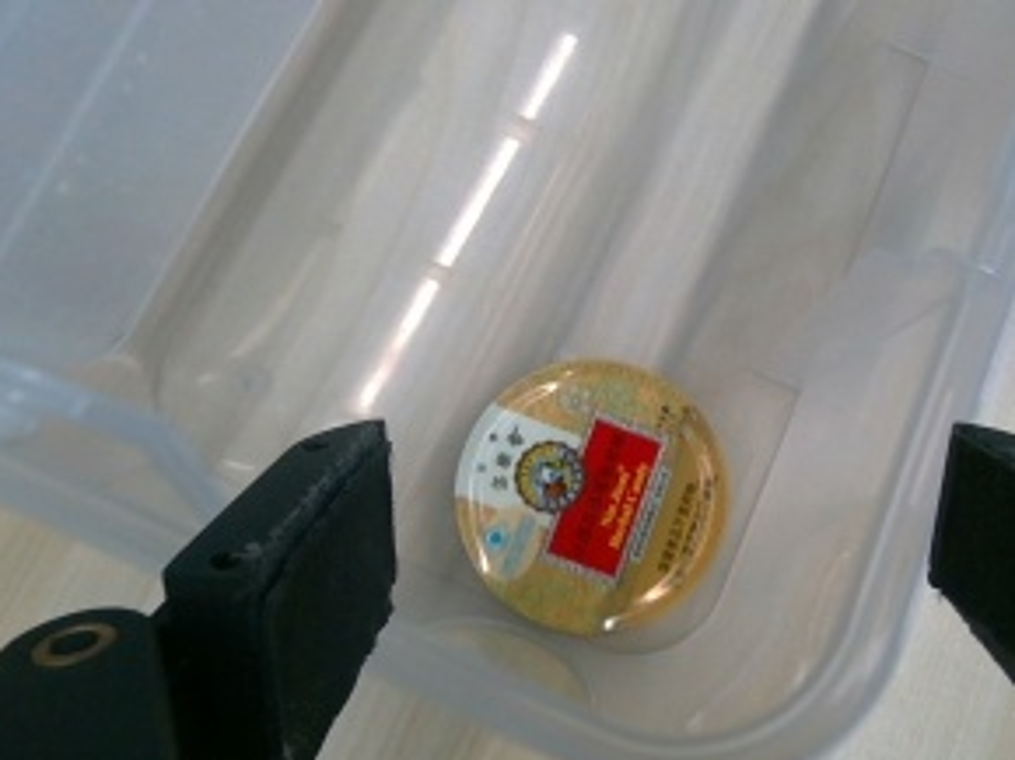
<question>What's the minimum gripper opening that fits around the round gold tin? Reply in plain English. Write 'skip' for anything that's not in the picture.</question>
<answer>I'd say 68 mm.</answer>
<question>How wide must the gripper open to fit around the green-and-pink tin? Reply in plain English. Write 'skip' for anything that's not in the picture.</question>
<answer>skip</answer>
